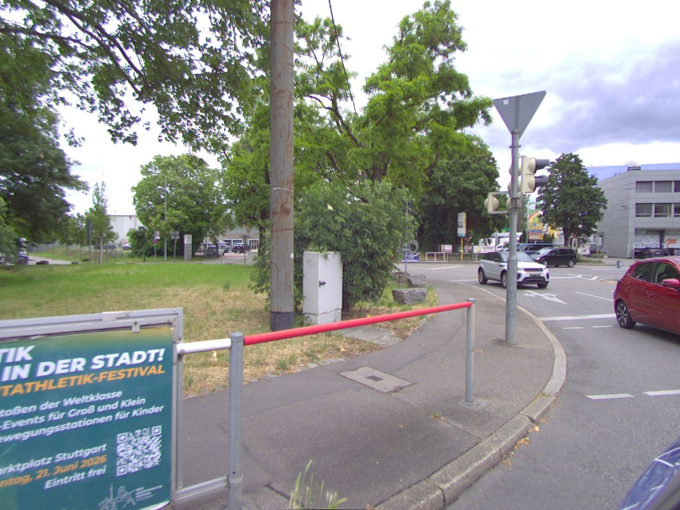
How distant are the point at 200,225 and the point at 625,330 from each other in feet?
164

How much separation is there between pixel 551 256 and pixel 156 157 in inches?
1842

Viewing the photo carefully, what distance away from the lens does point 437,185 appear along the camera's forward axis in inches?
1797

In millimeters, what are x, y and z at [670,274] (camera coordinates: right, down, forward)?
(6236, 353, 8140)

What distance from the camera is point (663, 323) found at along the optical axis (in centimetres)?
775

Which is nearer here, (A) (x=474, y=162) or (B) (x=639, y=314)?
(B) (x=639, y=314)

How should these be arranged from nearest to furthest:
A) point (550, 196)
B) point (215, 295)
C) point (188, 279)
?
point (215, 295)
point (188, 279)
point (550, 196)

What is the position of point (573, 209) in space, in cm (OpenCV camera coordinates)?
(2449, -459, 4487)

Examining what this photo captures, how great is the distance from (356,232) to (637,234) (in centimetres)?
7294

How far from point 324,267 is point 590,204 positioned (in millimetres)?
46699

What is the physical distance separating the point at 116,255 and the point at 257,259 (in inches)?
2499

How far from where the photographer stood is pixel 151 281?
16838 mm

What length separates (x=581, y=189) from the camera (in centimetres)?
4459

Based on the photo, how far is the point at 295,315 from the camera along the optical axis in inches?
286

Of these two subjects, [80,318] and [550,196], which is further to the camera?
[550,196]

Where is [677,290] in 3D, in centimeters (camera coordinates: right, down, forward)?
(571, 57, 731)

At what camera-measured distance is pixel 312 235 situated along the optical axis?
7425 millimetres

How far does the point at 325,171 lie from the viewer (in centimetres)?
2233

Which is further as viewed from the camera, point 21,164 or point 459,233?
point 459,233

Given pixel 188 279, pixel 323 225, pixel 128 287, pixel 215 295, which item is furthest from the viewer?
pixel 188 279

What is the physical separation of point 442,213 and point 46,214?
38.5 meters

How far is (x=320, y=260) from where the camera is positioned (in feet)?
23.0

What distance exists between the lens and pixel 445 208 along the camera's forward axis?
48.1 meters
